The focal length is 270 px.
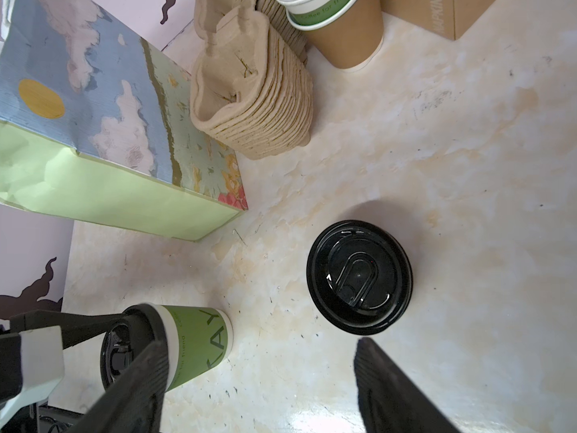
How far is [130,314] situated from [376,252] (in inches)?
9.55

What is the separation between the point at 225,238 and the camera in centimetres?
38.2

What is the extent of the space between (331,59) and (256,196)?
18.1 cm

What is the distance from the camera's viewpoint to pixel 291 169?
345 millimetres

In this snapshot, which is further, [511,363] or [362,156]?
[362,156]

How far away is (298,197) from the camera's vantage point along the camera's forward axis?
33.2cm

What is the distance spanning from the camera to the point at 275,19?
0.906ft

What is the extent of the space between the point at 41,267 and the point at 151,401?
847 mm

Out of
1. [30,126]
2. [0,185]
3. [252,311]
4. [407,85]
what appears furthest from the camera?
[252,311]

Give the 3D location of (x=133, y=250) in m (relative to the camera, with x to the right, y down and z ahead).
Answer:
(-0.306, 0.062, 0.503)

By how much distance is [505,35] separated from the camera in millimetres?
252

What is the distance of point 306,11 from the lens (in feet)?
0.770

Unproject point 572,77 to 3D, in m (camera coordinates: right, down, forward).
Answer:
(0.215, -0.101, 0.226)

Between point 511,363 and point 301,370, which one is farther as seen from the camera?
point 301,370

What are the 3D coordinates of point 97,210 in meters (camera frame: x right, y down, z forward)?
(-0.199, -0.006, 0.260)

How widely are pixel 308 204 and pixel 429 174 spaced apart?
0.125m

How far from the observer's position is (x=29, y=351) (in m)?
0.139

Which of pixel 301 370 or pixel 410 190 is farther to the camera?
pixel 301 370

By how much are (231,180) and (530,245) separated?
11.80 inches

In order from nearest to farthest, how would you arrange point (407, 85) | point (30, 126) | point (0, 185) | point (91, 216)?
point (30, 126), point (0, 185), point (91, 216), point (407, 85)

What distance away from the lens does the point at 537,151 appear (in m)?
0.229

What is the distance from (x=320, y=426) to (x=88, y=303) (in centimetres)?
54.6

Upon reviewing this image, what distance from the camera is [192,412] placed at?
357 millimetres
